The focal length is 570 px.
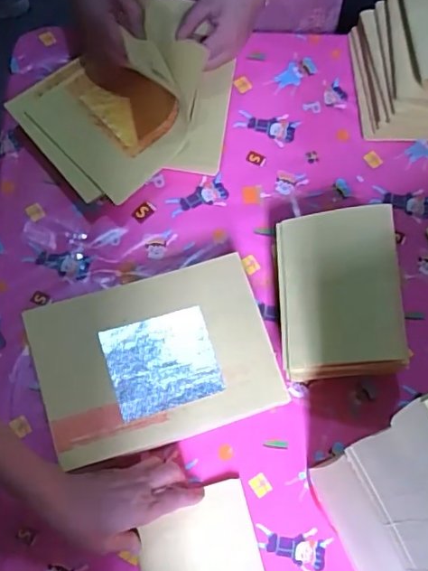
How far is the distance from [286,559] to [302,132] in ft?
1.64

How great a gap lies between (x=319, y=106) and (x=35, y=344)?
46.4 centimetres

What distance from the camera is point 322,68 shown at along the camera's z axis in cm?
76.1

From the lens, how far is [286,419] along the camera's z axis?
0.60 meters

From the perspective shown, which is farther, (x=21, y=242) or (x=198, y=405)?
(x=21, y=242)

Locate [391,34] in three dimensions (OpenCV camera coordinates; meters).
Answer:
(0.210, -0.295, 0.718)

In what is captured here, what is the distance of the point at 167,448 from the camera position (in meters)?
0.58

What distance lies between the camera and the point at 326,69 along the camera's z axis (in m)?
0.76

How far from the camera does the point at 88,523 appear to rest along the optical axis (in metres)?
0.46

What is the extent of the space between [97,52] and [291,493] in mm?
552

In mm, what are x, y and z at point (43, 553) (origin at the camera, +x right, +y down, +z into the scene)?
(-168, 265, 531)

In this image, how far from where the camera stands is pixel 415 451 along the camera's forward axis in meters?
0.33

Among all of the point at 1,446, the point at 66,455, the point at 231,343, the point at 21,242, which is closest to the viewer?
the point at 1,446

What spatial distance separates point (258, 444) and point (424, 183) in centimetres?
38.2

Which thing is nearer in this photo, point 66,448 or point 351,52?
point 66,448

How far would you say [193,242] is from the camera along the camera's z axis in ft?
2.19

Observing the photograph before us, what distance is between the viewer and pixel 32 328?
549 mm

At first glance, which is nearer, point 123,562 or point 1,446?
point 1,446

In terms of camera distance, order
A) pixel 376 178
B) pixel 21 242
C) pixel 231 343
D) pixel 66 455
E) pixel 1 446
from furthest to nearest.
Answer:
1. pixel 376 178
2. pixel 21 242
3. pixel 231 343
4. pixel 66 455
5. pixel 1 446

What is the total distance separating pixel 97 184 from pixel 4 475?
0.35 meters

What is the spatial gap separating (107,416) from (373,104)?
1.609ft

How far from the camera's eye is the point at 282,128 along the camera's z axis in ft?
2.40

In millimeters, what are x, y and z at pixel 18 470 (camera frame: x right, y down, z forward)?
(-153, 145, 424)
